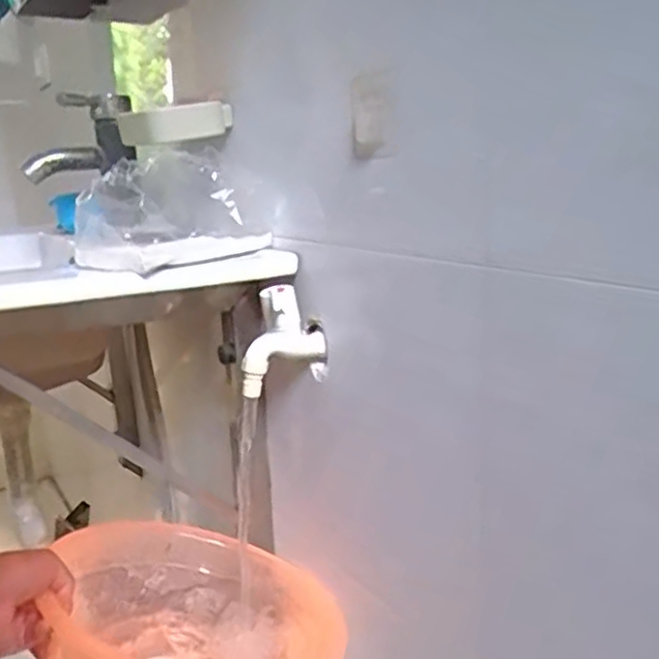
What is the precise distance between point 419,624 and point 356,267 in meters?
0.404

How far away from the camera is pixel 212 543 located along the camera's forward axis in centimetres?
71.4

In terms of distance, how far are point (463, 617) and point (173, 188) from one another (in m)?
0.520

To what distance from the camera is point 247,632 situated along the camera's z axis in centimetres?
62.9

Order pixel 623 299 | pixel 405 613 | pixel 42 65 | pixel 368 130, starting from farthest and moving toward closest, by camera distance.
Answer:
pixel 42 65
pixel 405 613
pixel 368 130
pixel 623 299

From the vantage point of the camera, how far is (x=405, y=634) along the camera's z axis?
0.750 meters

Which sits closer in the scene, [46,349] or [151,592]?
[151,592]

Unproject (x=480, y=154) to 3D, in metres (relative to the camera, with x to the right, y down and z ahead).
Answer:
(0.074, -0.086, 0.339)

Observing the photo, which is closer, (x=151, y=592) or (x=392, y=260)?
(x=392, y=260)

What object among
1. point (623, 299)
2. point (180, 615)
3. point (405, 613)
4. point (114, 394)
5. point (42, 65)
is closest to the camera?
point (623, 299)

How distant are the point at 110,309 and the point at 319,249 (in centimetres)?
19.4

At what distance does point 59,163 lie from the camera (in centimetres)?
80.8

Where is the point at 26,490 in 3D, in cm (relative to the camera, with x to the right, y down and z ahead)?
(-36.9, 19.6, 84.6)

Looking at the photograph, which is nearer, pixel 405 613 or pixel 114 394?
pixel 405 613

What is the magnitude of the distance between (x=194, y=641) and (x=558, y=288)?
455mm

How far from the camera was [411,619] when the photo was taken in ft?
2.430

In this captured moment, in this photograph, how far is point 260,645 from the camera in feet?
2.025

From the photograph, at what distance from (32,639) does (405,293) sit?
38.2 cm

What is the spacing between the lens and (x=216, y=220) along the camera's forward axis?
2.187 feet

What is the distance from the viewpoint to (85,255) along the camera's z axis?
1.864 feet

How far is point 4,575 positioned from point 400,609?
418 mm

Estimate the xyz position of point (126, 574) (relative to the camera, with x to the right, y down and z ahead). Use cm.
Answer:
(-19.8, 23.9, 67.8)

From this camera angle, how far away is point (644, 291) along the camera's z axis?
14.01 inches
